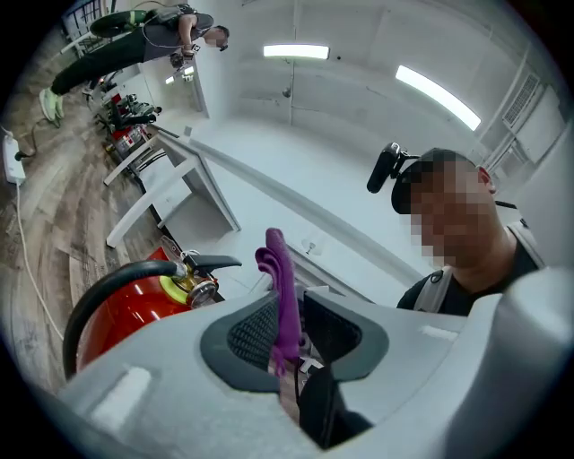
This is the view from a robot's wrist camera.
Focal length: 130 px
sensor-to-spot at pixel (342, 105) distance: 1.76 metres
Distance (the spot at pixel (235, 148), the spot at pixel (341, 163)): 1.74 metres
the spot at pixel (202, 243) distance to camera: 1.36 metres
distance camera to the spot at pixel (235, 148): 2.00 metres
